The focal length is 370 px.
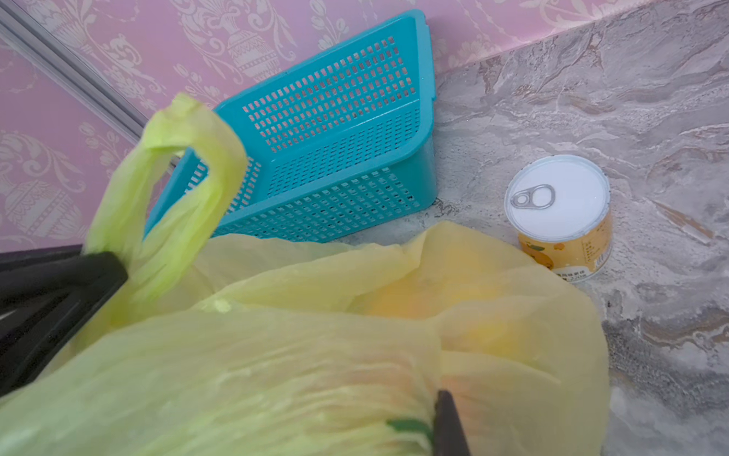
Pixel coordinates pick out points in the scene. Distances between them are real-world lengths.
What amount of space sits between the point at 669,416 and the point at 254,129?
584 mm

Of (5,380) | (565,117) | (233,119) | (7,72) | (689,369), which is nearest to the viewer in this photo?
(5,380)

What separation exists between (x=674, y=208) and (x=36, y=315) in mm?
372

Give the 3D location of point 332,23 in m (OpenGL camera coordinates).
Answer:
(-0.044, 0.286, -0.548)

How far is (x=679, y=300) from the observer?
22.6cm

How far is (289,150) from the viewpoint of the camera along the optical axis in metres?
0.608

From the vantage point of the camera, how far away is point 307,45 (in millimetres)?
587

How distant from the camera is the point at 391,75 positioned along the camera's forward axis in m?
0.502

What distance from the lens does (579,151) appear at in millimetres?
331

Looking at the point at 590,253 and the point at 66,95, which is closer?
the point at 590,253

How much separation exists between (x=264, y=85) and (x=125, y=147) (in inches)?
16.07

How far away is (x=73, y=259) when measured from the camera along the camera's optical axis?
0.496 ft

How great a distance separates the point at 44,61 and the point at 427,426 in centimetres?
87.2

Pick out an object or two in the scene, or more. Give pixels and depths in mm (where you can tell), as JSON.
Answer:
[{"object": "small pull-tab can", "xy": [562, 213], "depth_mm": 243}, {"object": "film", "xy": [468, 303]}]

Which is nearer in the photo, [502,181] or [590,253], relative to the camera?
[590,253]

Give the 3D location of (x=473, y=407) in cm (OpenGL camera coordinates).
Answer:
(3.6, -5.4, -11.7)

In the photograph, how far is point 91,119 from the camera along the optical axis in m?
0.760

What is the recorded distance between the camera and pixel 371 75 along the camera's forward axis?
50.8 cm
